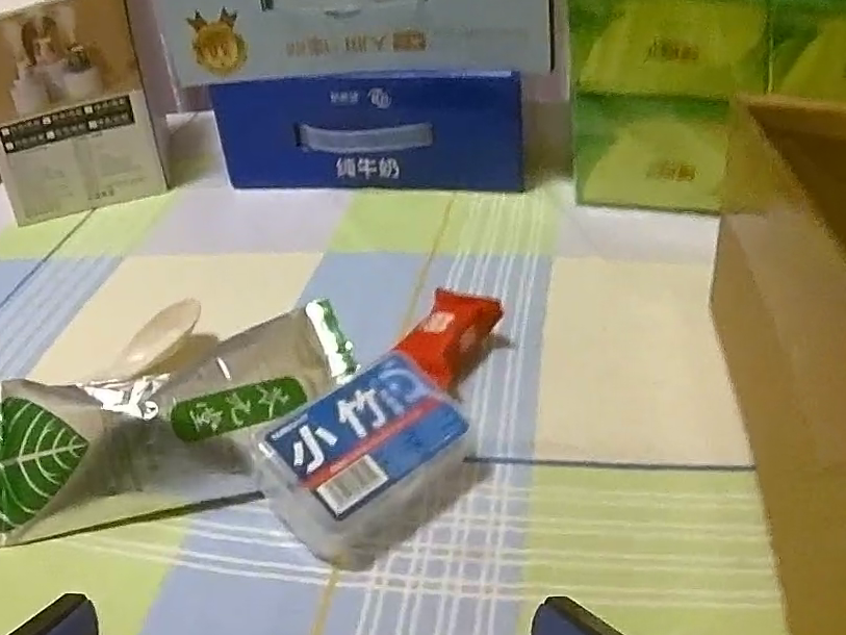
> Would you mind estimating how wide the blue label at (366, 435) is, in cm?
4.8 centimeters.
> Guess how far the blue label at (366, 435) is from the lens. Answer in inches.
12.4 inches.
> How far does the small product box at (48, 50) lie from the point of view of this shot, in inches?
20.1 inches.
